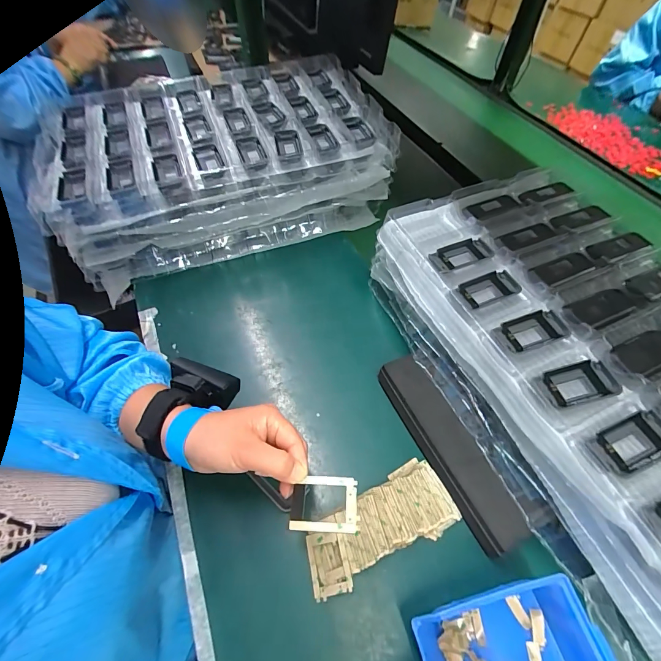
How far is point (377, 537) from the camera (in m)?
0.340
